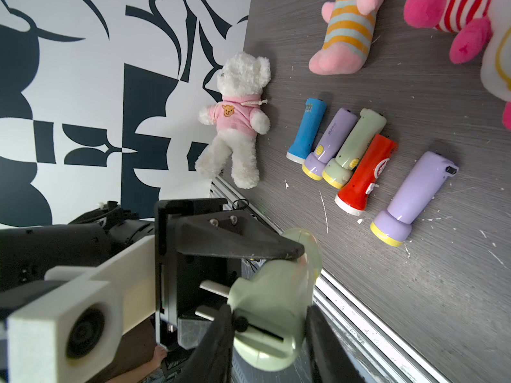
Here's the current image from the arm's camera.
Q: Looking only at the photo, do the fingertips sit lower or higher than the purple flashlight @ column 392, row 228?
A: Lower.
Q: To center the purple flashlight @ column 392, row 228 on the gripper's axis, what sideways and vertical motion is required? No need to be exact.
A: 6 inches to the right, 3 inches down.
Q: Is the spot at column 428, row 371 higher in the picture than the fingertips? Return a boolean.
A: False.
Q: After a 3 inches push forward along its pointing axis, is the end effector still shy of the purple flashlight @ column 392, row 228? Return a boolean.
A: True
